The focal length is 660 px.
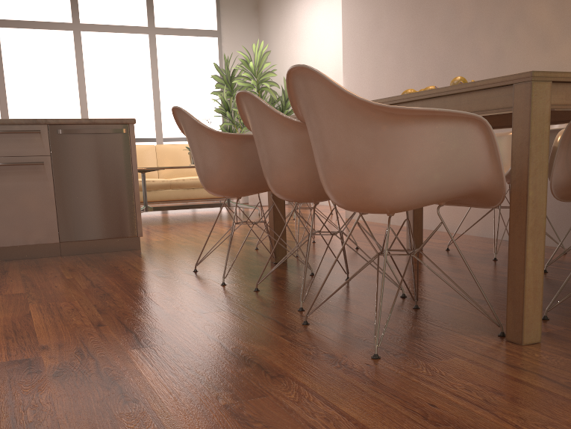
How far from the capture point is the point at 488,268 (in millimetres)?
3399

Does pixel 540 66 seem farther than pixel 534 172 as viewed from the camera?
Yes

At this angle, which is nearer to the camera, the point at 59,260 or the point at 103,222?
the point at 59,260

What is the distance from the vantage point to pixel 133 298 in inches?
116

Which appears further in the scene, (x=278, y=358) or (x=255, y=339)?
(x=255, y=339)

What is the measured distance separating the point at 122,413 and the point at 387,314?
1210mm

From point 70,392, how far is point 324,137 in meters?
1.04

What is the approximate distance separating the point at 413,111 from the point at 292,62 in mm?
7636

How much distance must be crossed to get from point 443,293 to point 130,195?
2559mm

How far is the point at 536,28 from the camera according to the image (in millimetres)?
4214

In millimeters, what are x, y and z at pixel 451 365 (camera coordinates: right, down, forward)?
(470, 425, 1826)

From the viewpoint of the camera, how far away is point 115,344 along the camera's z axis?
85.4 inches

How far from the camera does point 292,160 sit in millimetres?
2613

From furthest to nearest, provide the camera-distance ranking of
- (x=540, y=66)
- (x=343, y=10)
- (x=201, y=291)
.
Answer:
(x=343, y=10)
(x=540, y=66)
(x=201, y=291)

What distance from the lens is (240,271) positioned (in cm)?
357

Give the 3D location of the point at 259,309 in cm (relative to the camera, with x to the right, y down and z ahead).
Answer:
(-11, 38, 262)

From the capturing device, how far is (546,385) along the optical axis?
163cm

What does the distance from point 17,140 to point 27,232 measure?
589 mm

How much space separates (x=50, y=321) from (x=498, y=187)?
1728 millimetres

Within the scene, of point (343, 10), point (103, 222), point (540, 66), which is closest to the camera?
point (540, 66)

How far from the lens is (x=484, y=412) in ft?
4.83

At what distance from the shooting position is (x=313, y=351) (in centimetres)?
201

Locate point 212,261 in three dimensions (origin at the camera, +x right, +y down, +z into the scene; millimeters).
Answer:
(-441, 287, 3969)
